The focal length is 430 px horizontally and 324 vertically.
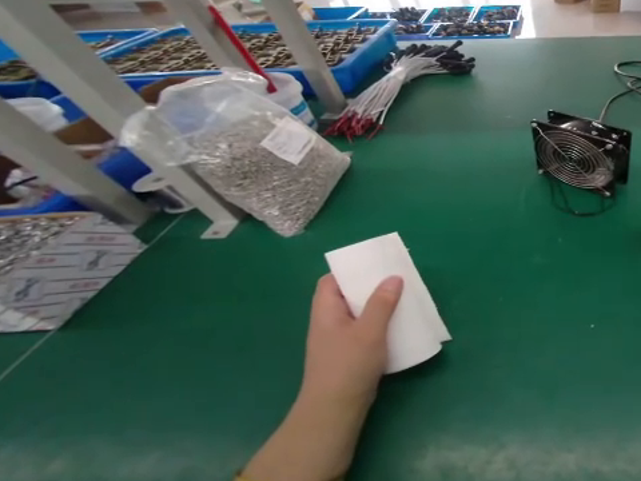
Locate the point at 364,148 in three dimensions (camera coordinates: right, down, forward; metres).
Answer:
(0.045, -0.179, 0.715)

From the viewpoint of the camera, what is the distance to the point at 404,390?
411 millimetres

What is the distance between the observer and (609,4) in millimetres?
2510

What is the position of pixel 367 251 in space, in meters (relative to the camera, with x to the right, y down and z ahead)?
(0.034, 0.015, 0.412)

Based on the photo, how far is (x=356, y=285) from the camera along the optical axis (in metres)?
0.410

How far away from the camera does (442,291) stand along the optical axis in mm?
471

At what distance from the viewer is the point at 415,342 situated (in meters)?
0.401

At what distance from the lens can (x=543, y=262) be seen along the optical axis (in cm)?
44.1

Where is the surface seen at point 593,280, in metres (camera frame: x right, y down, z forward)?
(0.246, 0.071, 0.401)

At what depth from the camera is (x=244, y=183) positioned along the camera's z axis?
1.912ft

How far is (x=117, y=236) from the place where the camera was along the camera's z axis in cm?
67.1

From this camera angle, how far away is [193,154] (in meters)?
0.554
